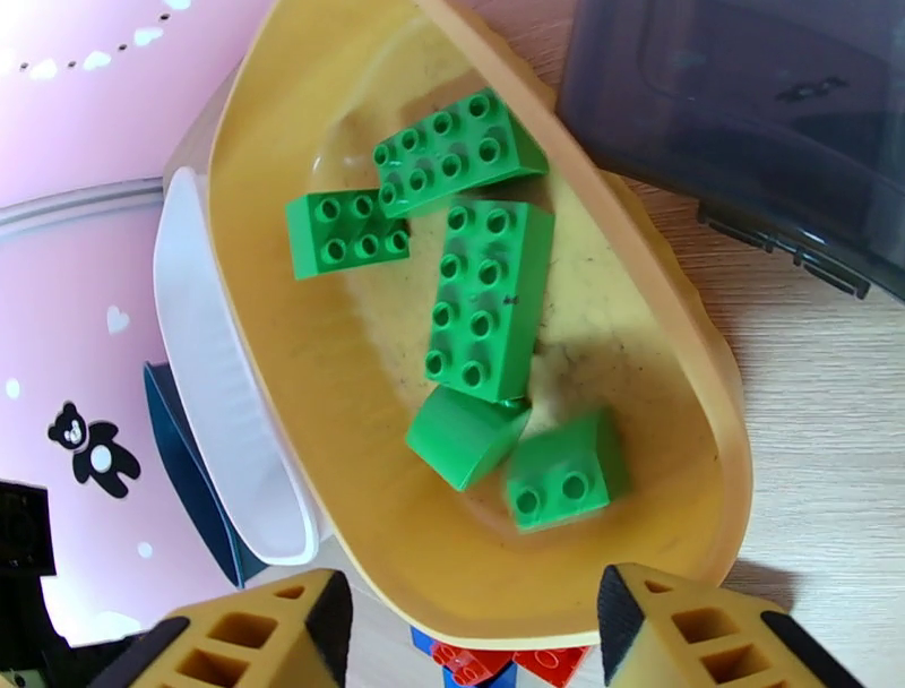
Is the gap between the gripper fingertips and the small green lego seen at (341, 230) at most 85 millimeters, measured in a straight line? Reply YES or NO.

NO

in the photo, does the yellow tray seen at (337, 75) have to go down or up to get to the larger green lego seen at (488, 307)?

down

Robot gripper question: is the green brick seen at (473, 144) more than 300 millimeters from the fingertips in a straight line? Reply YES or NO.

NO

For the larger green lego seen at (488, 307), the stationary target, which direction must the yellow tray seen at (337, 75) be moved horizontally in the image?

right

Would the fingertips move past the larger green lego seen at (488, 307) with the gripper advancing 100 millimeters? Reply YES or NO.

YES

